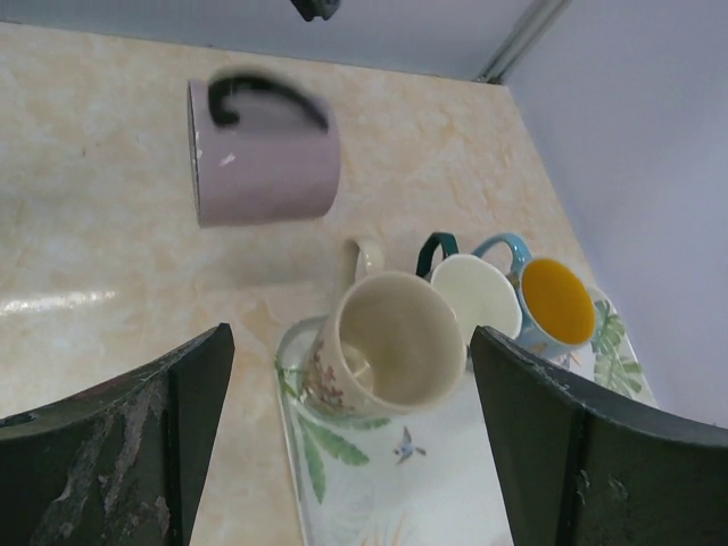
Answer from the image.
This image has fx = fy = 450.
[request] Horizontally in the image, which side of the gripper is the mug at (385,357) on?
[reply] right
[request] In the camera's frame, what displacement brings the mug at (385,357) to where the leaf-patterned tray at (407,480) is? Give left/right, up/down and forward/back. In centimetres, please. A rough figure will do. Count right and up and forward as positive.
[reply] (2, -11, 3)
